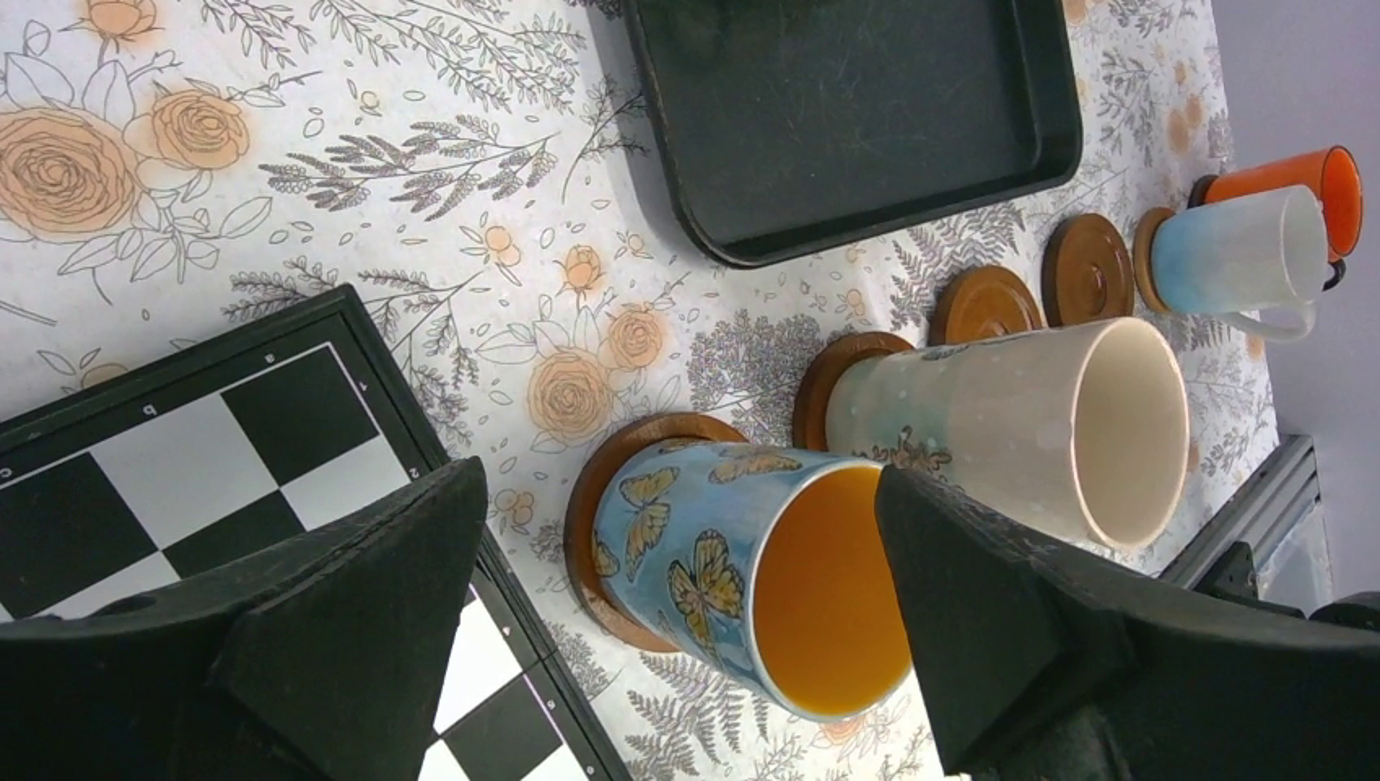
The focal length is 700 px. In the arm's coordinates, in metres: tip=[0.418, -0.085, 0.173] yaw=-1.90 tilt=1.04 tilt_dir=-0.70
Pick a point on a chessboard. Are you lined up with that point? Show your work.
Chessboard: pixel (213, 454)
Where the gripper would land if lowered vertically: (480, 463)
Gap right in the image ~ -0.089 m
Gap up in the image ~ 0.004 m
Image right, in the arm's axes = (cos(yaw), sin(yaw)) = (cos(-1.90), sin(-1.90)) = (-0.323, -0.946)
Image up, in the arm's axes = (-sin(yaw), cos(yaw)) = (0.946, -0.323)
Move = gap right * image right + gap up * image up = -0.089 * (-0.323, -0.946) + 0.004 * (0.946, -0.323) = (0.033, 0.083) m
Target = tip + move = (0.418, -0.085) + (0.033, 0.083) = (0.451, -0.002) m
Length of the move = sqrt(0.033**2 + 0.083**2) = 0.089 m
Lined up (within 0.02 m)? 0.089 >= 0.02, so no
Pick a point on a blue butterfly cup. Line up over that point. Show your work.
Blue butterfly cup: pixel (739, 557)
Where the gripper would land if lowered vertically: (480, 463)
Gap right in the image ~ 0.045 m
Gap up in the image ~ -0.025 m
Image right, in the arm's axes = (cos(yaw), sin(yaw)) = (cos(-1.90), sin(-1.90)) = (-0.323, -0.946)
Image up, in the arm's axes = (-sin(yaw), cos(yaw)) = (0.946, -0.323)
Move = gap right * image right + gap up * image up = 0.045 * (-0.323, -0.946) + (-0.025) * (0.946, -0.323) = (-0.038, -0.034) m
Target = tip + move = (0.418, -0.085) + (-0.038, -0.034) = (0.380, -0.119) m
Length of the move = sqrt((-0.038)**2 + (-0.034)**2) = 0.051 m
Lined up to begin with (within 0.02 m)? 0.051 >= 0.02, so no
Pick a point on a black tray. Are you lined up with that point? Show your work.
Black tray: pixel (860, 117)
Where the gripper would land if lowered vertically: (480, 463)
Gap right in the image ~ 0.208 m
Gap up in the image ~ 0.194 m
Image right, in the arm's axes = (cos(yaw), sin(yaw)) = (cos(-1.90), sin(-1.90)) = (-0.323, -0.946)
Image up, in the arm's axes = (-sin(yaw), cos(yaw)) = (0.946, -0.323)
Move = gap right * image right + gap up * image up = 0.208 * (-0.323, -0.946) + 0.194 * (0.946, -0.323) = (0.116, -0.259) m
Target = tip + move = (0.418, -0.085) + (0.116, -0.259) = (0.534, -0.344) m
Length of the move = sqrt(0.116**2 + (-0.259)**2) = 0.284 m
Lined up (within 0.02 m)? 0.284 >= 0.02, so no
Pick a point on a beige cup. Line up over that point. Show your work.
Beige cup: pixel (1037, 415)
Where the gripper would land if lowered vertically: (480, 463)
Gap right in the image ~ 0.171 m
Gap up in the image ~ 0.019 m
Image right, in the arm's axes = (cos(yaw), sin(yaw)) = (cos(-1.90), sin(-1.90)) = (-0.323, -0.946)
Image up, in the arm's axes = (-sin(yaw), cos(yaw)) = (0.946, -0.323)
Move = gap right * image right + gap up * image up = 0.171 * (-0.323, -0.946) + 0.019 * (0.946, -0.323) = (-0.037, -0.168) m
Target = tip + move = (0.418, -0.085) + (-0.037, -0.168) = (0.381, -0.253) m
Length of the move = sqrt((-0.037)**2 + (-0.168)**2) = 0.172 m
Lined up to begin with (within 0.02 m)? 0.172 >= 0.02, so no
